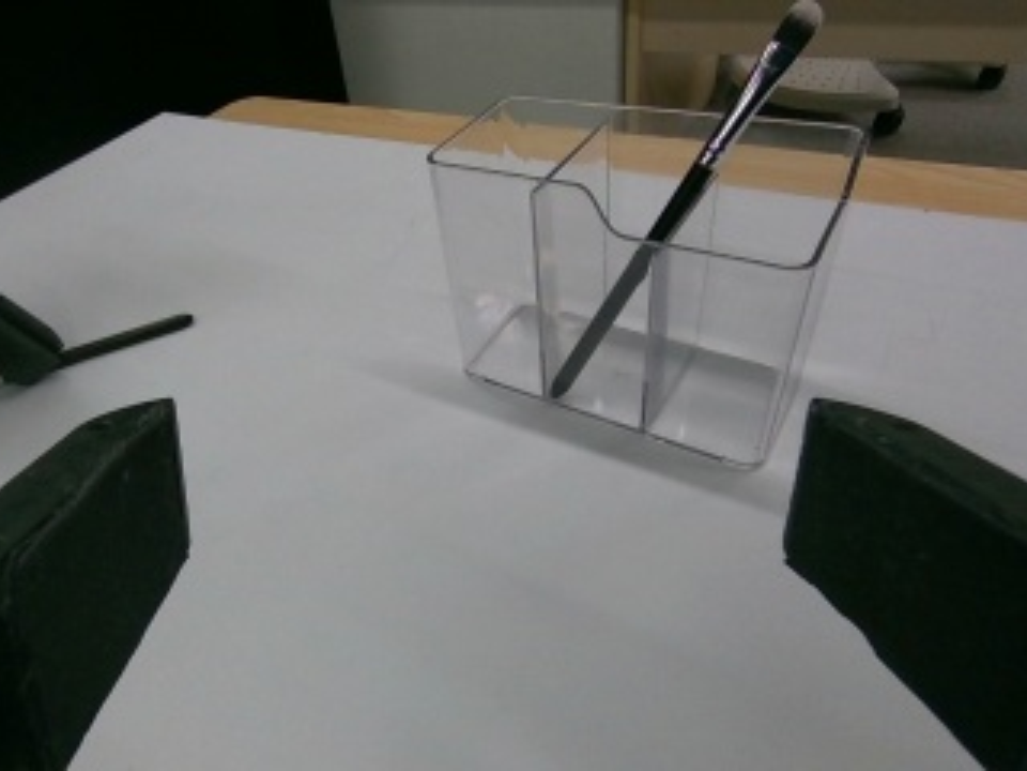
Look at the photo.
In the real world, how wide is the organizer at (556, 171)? Maybe 128 millimetres.
